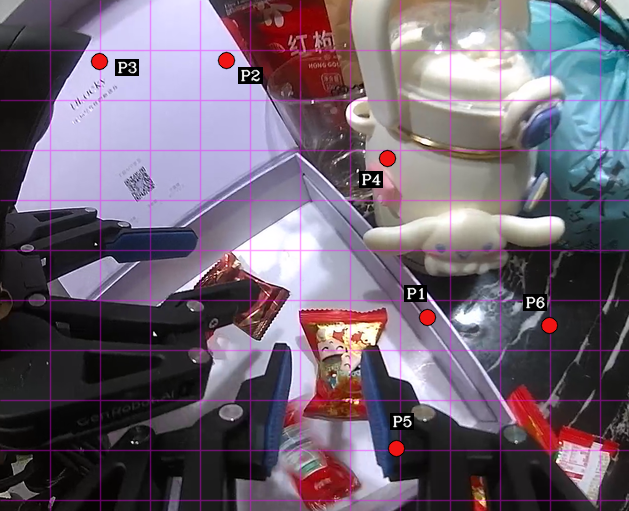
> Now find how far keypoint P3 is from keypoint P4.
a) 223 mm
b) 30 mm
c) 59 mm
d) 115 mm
a
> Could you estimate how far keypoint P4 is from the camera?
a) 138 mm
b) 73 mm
a
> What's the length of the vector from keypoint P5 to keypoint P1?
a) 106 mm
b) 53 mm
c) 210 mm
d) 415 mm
a
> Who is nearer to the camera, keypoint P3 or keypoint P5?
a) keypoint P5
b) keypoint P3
a
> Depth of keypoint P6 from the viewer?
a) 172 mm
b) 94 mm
a
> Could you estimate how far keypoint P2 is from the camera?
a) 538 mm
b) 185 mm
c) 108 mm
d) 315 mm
b
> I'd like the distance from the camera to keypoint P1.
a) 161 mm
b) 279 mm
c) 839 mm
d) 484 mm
a
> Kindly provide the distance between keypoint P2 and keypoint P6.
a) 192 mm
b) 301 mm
b
